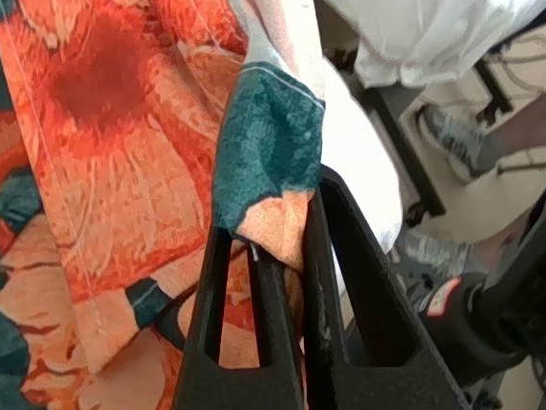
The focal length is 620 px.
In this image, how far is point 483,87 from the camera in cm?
184.2

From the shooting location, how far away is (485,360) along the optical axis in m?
0.499

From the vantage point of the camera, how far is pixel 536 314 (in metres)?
0.451

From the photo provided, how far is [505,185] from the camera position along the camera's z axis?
5.985 feet

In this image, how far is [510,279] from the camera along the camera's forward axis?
453 mm

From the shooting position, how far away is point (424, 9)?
1.025 m

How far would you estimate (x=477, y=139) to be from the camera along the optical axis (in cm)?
170.9
